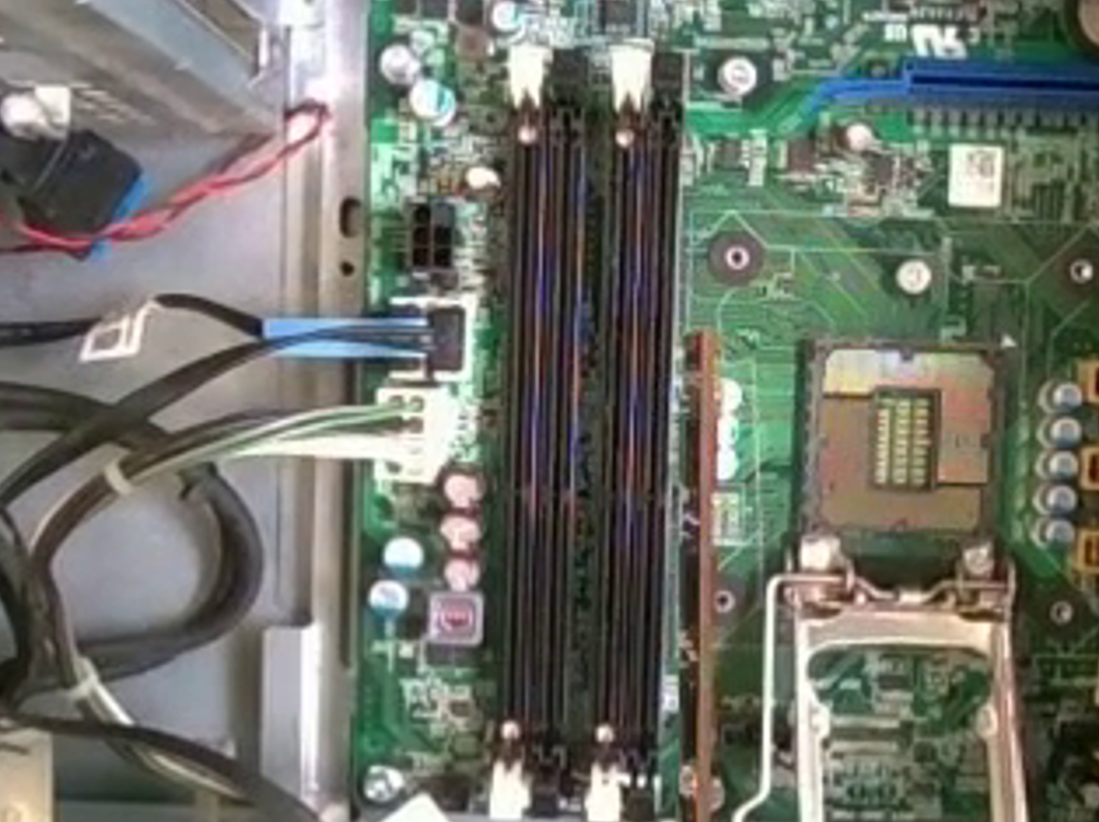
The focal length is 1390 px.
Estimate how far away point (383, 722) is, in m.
0.31
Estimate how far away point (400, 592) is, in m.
0.30
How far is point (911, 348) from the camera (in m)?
0.30
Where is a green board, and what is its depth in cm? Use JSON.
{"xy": [946, 120], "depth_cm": 29.8}
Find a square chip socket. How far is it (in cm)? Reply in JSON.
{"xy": [908, 438], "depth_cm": 30.2}
